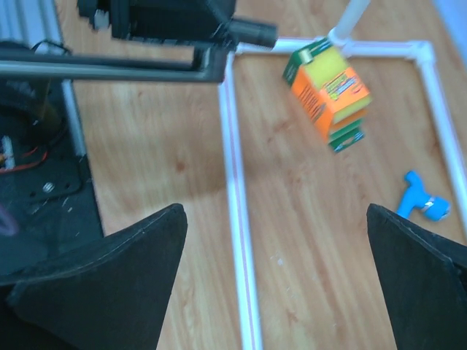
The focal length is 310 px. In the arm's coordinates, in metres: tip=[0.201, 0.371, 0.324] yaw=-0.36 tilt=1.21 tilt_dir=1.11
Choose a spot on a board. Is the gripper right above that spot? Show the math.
Board: pixel (275, 219)
Going straight down, the gripper lands at: (223, 254)
Offset right in the image ≈ 0.073 m
Offset up in the image ≈ 0.052 m
Image right, in the arm's axes = (cos(yaw), sin(yaw)) = (cos(-0.36), sin(-0.36)) = (0.936, -0.352)
Image up, in the arm's axes = (-sin(yaw), cos(yaw)) = (0.352, 0.936)
Move = offset right × image right + offset up × image up = 0.073 × (0.936, -0.352) + 0.052 × (0.352, 0.936) = (0.087, 0.023) m
Target = tip + move = (0.201, 0.371) + (0.087, 0.023) = (0.288, 0.394) m
Distance to move = √(0.087² + 0.023²) = 0.090 m
Lined up (within 0.02 m)? 0.090 ≥ 0.02, so no
